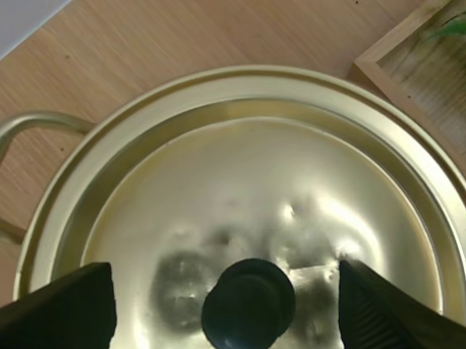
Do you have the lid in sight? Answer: yes
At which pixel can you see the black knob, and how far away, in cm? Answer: (246, 306), 11.2 centimetres
